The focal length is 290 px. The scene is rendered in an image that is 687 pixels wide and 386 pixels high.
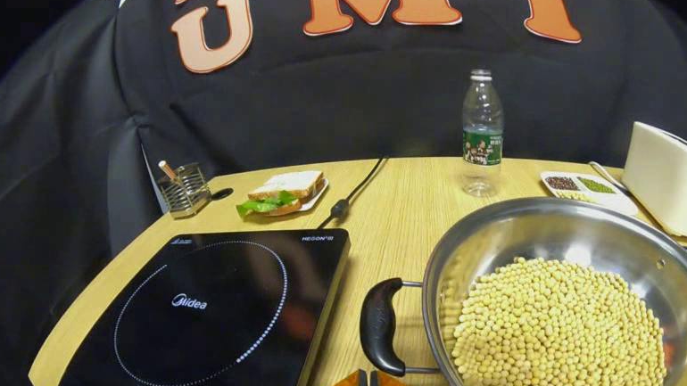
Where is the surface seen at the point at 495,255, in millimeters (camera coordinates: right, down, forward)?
(143, 61, 236)

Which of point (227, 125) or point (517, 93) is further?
point (227, 125)

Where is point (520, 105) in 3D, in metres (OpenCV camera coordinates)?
(0.388, -0.251, 0.537)

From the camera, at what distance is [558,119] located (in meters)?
0.52

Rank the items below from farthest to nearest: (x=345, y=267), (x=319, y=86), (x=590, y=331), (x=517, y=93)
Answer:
(x=319, y=86) → (x=517, y=93) → (x=345, y=267) → (x=590, y=331)

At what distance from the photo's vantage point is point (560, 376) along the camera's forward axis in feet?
0.38

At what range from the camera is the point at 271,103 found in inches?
27.15

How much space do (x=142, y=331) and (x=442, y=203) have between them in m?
0.42

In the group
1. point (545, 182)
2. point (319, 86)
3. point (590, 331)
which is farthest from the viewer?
point (319, 86)

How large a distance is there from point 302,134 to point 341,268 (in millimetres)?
542

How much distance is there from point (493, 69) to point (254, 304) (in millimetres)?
662

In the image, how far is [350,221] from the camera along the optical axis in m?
0.40

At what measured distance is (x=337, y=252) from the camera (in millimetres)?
254

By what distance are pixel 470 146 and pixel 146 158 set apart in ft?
3.04

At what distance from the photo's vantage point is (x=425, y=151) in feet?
2.16

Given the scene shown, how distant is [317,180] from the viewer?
484 millimetres

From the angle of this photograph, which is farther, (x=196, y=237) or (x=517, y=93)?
(x=517, y=93)

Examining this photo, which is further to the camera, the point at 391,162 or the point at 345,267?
the point at 391,162

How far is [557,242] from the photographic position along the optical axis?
0.23 meters

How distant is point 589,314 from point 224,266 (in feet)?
1.15

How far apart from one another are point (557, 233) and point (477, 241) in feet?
0.34

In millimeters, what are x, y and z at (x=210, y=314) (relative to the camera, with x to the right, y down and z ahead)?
(-114, 107, 198)

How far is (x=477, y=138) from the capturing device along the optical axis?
1.207 feet
